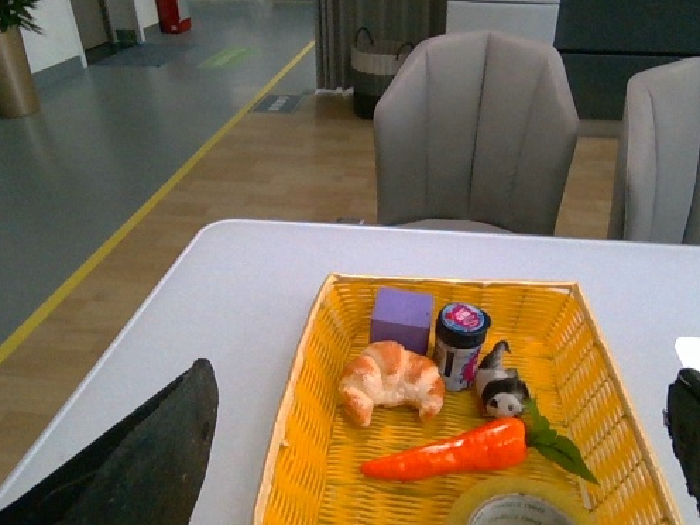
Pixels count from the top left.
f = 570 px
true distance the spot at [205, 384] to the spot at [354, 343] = 51.7 cm
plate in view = no
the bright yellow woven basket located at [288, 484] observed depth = 41.1 cm
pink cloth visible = no
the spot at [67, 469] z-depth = 7.4 cm
